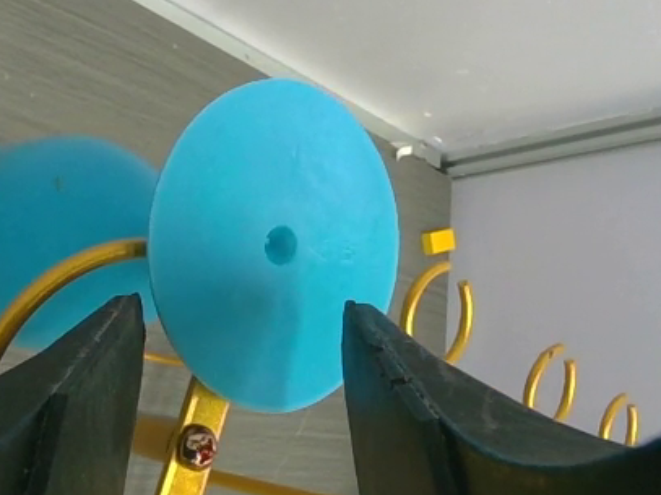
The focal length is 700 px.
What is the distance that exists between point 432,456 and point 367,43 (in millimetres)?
630

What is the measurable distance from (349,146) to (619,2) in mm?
507

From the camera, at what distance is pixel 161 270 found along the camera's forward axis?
0.14m

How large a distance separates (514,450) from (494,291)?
82.1 centimetres

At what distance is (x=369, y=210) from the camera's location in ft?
0.59

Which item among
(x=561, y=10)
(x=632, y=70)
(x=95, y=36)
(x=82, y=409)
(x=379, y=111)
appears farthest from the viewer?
(x=379, y=111)

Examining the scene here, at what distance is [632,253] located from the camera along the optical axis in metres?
0.78

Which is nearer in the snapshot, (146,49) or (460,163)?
(146,49)

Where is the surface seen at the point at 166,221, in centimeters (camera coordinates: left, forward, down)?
(3.4, 14.0, -0.5)

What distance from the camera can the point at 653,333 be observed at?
753mm

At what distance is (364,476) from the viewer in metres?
0.12

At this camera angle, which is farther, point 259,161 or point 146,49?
point 146,49

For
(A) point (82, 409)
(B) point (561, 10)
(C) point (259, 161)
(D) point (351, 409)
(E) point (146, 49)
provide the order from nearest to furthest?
(A) point (82, 409) → (D) point (351, 409) → (C) point (259, 161) → (E) point (146, 49) → (B) point (561, 10)

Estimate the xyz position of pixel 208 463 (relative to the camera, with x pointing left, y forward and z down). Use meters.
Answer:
(0.027, 0.152, 0.047)

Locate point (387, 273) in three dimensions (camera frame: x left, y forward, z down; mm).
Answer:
(-14, 184, 7)

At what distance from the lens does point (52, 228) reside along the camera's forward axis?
0.21m

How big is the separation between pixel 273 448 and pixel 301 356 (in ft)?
1.60

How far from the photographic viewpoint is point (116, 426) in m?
0.12

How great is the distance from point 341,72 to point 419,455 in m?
0.68

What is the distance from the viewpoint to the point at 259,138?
6.15 inches

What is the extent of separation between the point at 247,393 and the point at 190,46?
19.84 inches

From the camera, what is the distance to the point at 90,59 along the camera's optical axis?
518mm

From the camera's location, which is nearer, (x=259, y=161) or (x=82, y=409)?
(x=82, y=409)
